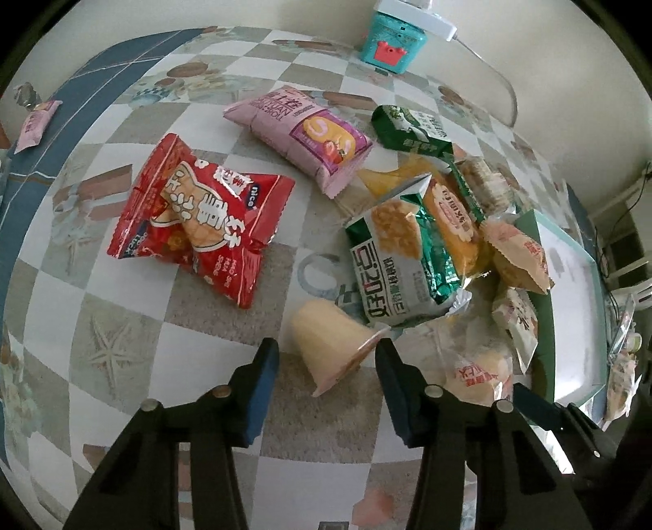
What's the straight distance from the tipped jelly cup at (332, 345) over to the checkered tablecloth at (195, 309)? Around 0.077 metres, point to point.
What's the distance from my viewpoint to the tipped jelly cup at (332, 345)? It's roughly 0.102 metres from the lens.
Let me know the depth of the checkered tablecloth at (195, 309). Estimated at 0.122 metres.
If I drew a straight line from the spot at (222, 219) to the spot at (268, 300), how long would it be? 0.052 metres
